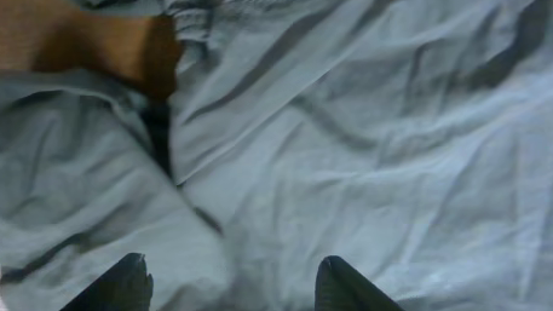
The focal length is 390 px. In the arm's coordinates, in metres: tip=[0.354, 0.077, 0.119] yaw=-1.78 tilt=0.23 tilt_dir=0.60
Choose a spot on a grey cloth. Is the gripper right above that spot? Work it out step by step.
Grey cloth: pixel (397, 99)
Spot straight below the gripper: (267, 145)
Offset right in the image: about 0.061 m
Offset up in the image: about 0.023 m
Image right, in the arm's axes = (cos(yaw), sin(yaw)) = (cos(-1.78), sin(-1.78)) = (-0.208, -0.978)
Image up, in the arm's axes = (-sin(yaw), cos(yaw)) = (0.978, -0.208)
Move = offset right * image right + offset up * image up = 0.061 * (-0.208, -0.978) + 0.023 * (0.978, -0.208) = (0.010, -0.064) m
Target = tip + move = (0.354, 0.077) + (0.010, -0.064) = (0.364, 0.013) m
Length of the move = sqrt(0.010^2 + (-0.064)^2) = 0.065 m
Lined up (within 0.02 m)? 0.065 >= 0.02, so no
